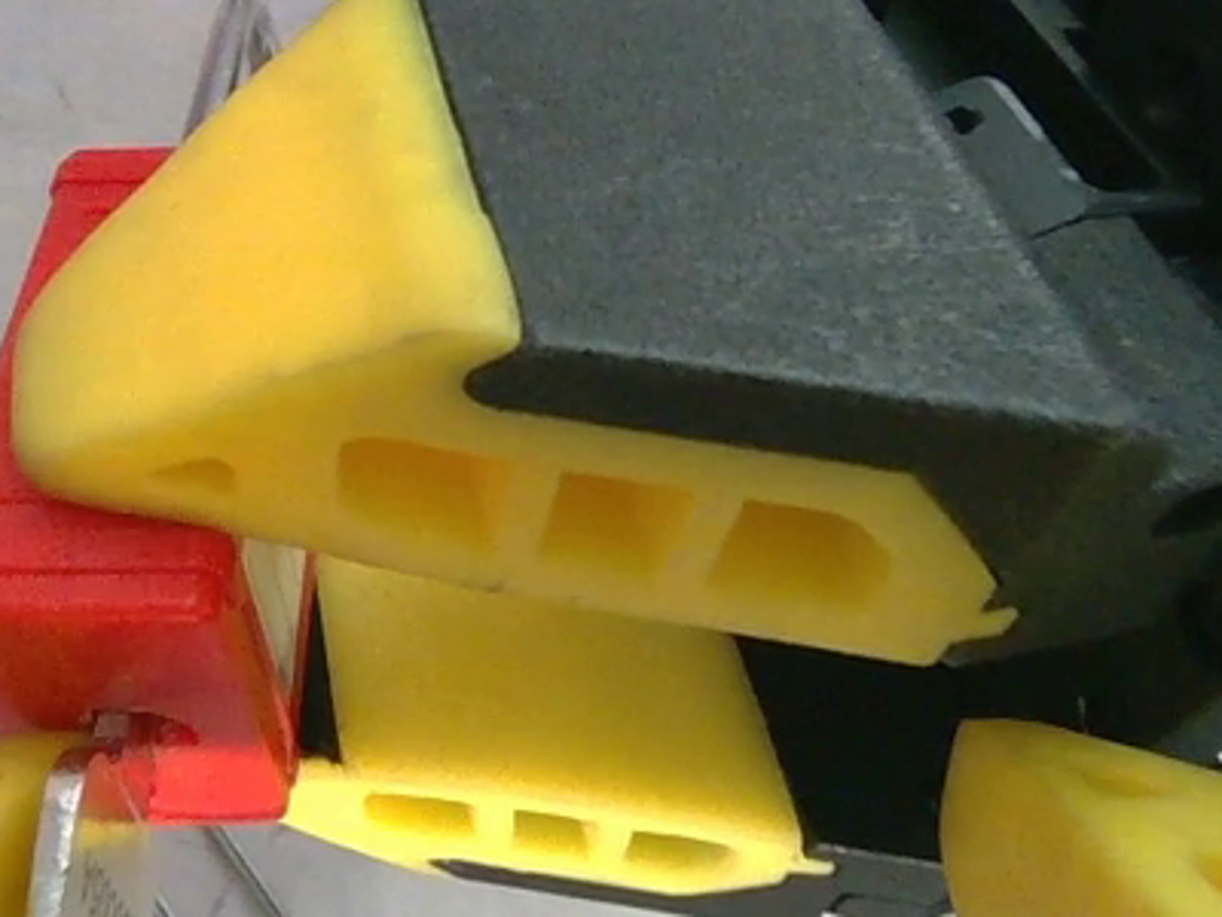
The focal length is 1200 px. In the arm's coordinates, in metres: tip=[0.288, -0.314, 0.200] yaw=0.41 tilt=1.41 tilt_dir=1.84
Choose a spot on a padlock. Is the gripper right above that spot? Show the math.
Padlock: pixel (74, 576)
Spot straight below the gripper: (539, 788)
Offset right in the picture: about -0.040 m
Offset up in the picture: about -0.001 m
Picture right, in the arm's axes = (cos(yaw), sin(yaw)) = (cos(0.41), sin(0.41)) = (0.917, 0.399)
Picture up, in the arm's axes = (-sin(yaw), cos(yaw)) = (-0.399, 0.917)
Move = offset right * picture right + offset up * picture up = -0.040 * (0.917, 0.399) + (-0.001) * (-0.399, 0.917) = (-0.036, -0.017) m
Goal = tip + move = (0.288, -0.314) + (-0.036, -0.017) = (0.252, -0.331) m
Length of the move = sqrt((-0.036)^2 + (-0.017)^2) = 0.040 m
Lined up (within 0.02 m)? 0.040 >= 0.02, so no
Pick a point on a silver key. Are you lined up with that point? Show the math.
Silver key: pixel (62, 897)
Spot straight below the gripper: (539, 788)
Offset right in the picture: about -0.029 m
Offset up in the picture: about -0.011 m
Picture right, in the arm's axes = (cos(yaw), sin(yaw)) = (cos(0.41), sin(0.41)) = (0.917, 0.399)
Picture up, in the arm's axes = (-sin(yaw), cos(yaw)) = (-0.399, 0.917)
Move = offset right * picture right + offset up * picture up = -0.029 * (0.917, 0.399) + (-0.011) * (-0.399, 0.917) = (-0.022, -0.022) m
Goal = tip + move = (0.288, -0.314) + (-0.022, -0.022) = (0.266, -0.336) m
Length of the move = sqrt((-0.022)^2 + (-0.022)^2) = 0.031 m
Lined up (within 0.02 m)? 0.031 >= 0.02, so no
